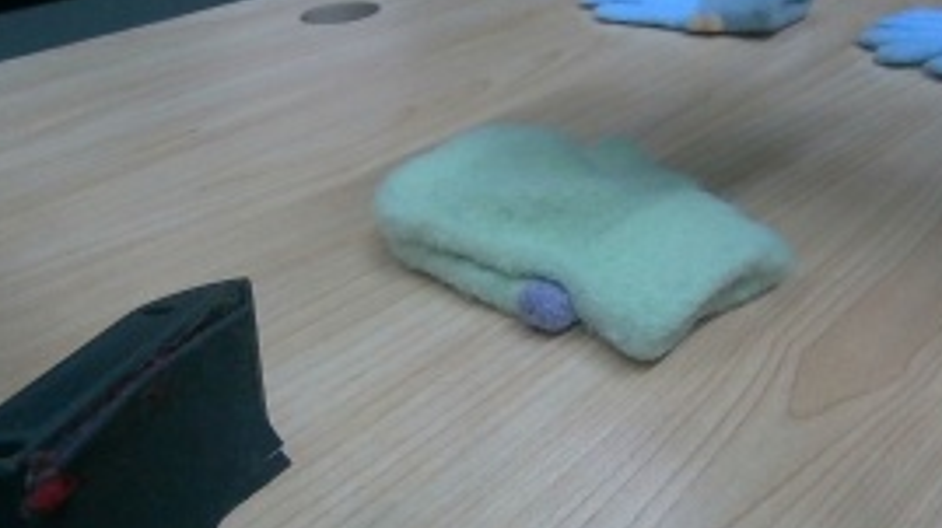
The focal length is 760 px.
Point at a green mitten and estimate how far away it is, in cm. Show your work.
Position in the image: (555, 225)
Endpoints: (422, 158), (731, 307)
Size in pixels = √((731 - 422)² + (307 - 158)²) = 343 px
Physical size ≈ 10.5 cm
Distance = focal length · physical size / size in pixels = 760 · 10.5 / 343 = 23.3 cm
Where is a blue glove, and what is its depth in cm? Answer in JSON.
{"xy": [695, 1], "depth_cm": 41.8}
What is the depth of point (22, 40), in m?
1.433
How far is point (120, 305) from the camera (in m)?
0.227
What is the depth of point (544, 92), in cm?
34.9
